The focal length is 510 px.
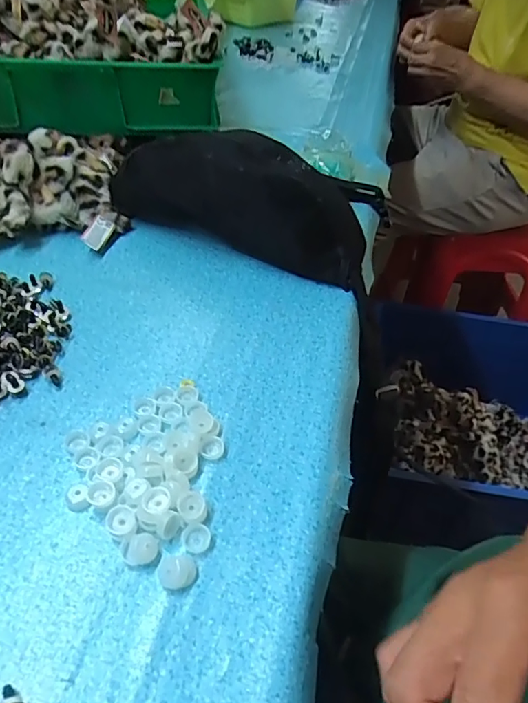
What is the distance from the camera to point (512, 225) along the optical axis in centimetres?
106.9

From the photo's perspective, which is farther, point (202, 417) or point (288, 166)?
point (288, 166)

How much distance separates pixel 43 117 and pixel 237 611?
593mm

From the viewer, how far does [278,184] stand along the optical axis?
464 millimetres

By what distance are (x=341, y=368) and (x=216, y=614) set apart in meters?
0.210

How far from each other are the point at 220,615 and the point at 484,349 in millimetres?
1164

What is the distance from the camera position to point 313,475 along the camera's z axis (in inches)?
13.13

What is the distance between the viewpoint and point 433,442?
1082 mm

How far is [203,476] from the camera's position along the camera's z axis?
0.330 meters

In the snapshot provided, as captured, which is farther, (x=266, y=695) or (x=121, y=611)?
(x=121, y=611)

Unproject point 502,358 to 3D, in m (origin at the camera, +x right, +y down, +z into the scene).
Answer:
(0.605, 0.017, 1.280)

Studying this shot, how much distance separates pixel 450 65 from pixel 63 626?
1.034 metres

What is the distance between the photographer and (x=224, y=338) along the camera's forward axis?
16.95 inches

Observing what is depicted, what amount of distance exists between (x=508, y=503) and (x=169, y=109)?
795mm

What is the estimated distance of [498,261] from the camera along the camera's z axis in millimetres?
1164

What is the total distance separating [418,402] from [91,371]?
2.891 ft

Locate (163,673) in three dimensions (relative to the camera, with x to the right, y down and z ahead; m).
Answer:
(-0.050, 0.159, 0.249)

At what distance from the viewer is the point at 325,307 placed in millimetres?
465

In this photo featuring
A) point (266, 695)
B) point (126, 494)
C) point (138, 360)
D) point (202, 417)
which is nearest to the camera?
point (266, 695)

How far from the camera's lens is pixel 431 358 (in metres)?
1.296

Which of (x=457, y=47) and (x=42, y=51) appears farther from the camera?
(x=457, y=47)

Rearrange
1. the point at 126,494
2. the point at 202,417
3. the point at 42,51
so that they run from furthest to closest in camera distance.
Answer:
the point at 42,51
the point at 202,417
the point at 126,494

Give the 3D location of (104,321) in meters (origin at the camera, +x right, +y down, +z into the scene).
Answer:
(-0.137, -0.026, 0.439)
